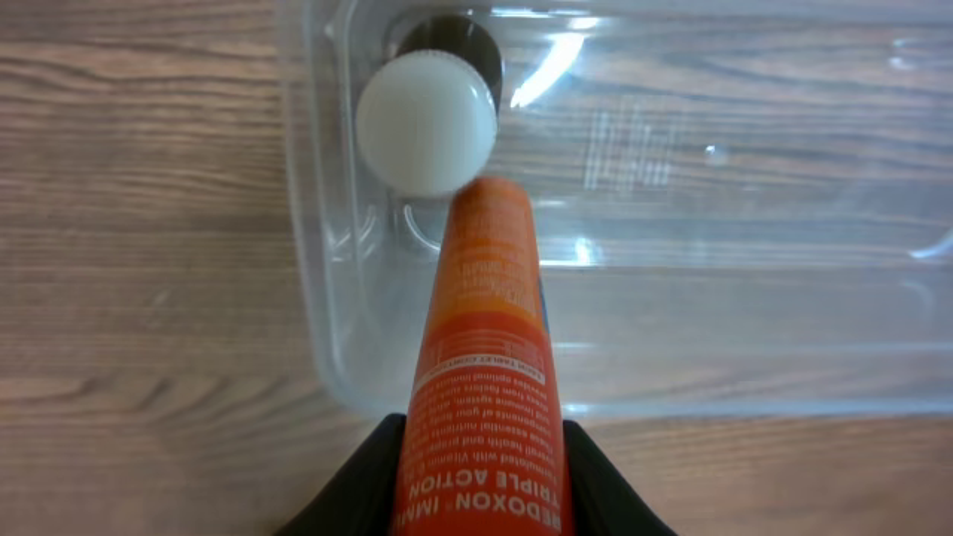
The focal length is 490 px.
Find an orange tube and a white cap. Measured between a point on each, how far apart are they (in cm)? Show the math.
Orange tube: pixel (481, 474), depth ≈ 6.6 cm
White cap: pixel (425, 109), depth ≈ 9.6 cm
Gap in the image plane ≈ 6.1 cm
Depth gap = 9.6 - 6.6 = 3.0 cm
Straight-line distance = sqrt(gap in the image plane^2 + depth gap^2) = sqrt(6.1^2 + 3.0^2) = 6.8 cm
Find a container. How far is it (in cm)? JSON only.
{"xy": [725, 142], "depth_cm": 22.0}
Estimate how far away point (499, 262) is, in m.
0.112
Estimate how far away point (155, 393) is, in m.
0.259
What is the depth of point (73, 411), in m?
0.261
